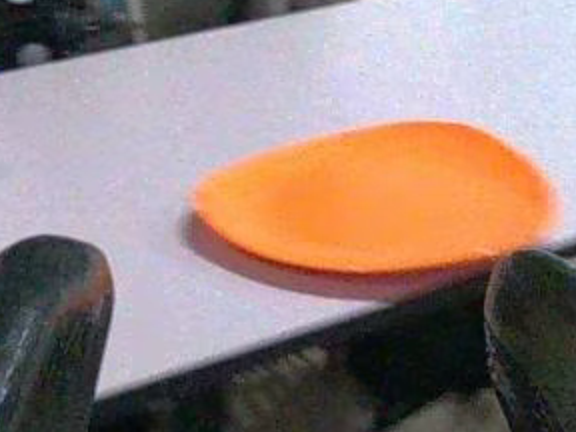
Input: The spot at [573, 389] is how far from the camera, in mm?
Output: 82mm
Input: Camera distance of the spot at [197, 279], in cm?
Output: 45.3cm
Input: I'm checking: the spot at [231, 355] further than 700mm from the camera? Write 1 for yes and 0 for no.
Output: 0
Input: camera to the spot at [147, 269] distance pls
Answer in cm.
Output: 46.9cm
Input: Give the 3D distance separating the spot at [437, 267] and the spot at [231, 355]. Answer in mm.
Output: 115mm
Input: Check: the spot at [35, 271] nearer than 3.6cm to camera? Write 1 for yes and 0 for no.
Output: 0
